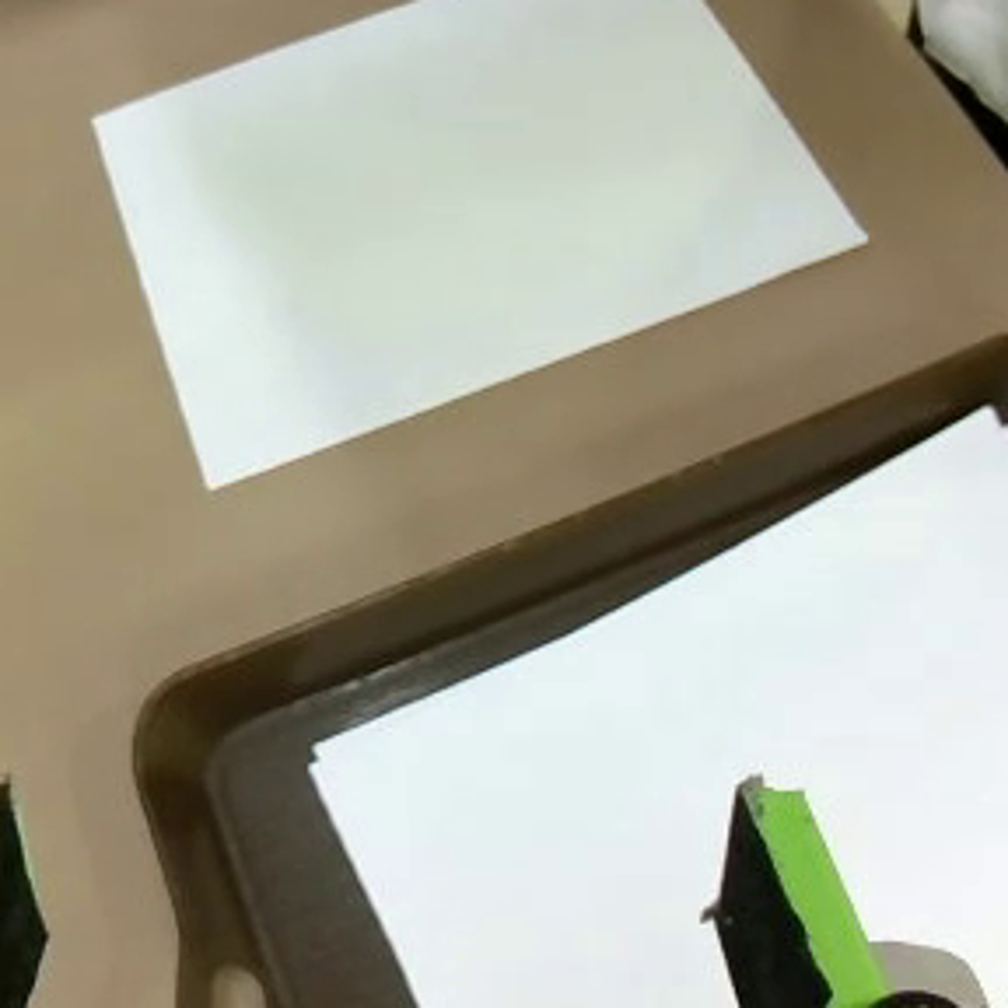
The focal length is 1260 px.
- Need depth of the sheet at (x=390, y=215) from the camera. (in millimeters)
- 543 millimeters
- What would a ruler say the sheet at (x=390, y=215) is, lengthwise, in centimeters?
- 29.4 centimeters
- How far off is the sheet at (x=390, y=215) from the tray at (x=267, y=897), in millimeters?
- 288 millimeters
